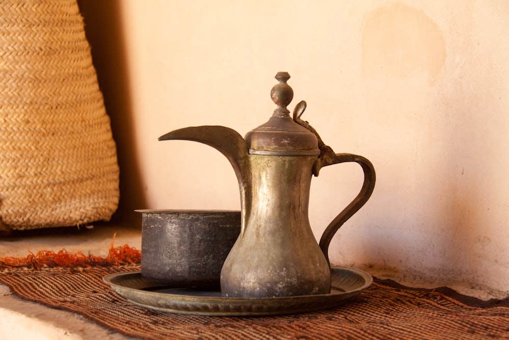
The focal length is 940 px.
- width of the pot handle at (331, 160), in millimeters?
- My estimate is 83 millimeters.
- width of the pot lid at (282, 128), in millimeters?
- My estimate is 85 millimeters.
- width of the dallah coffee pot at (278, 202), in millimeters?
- My estimate is 290 millimeters.
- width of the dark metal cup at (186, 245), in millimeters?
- My estimate is 140 millimeters.
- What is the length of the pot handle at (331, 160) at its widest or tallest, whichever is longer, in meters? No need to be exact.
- Around 0.23 meters, longest side.
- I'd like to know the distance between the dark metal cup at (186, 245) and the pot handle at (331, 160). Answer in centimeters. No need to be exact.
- Roughly 24 centimeters in a straight line.
